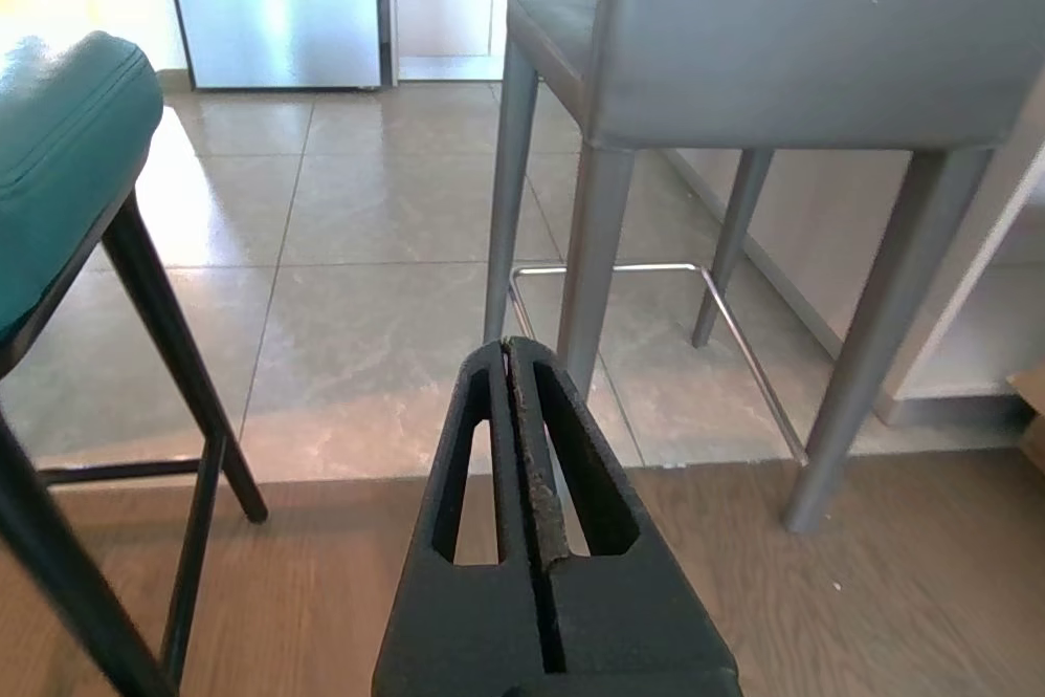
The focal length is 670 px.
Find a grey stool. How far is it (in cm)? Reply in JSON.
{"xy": [755, 77], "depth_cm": 53.8}
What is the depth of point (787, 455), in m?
1.04
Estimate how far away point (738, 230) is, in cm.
108.7
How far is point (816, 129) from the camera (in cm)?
57.2
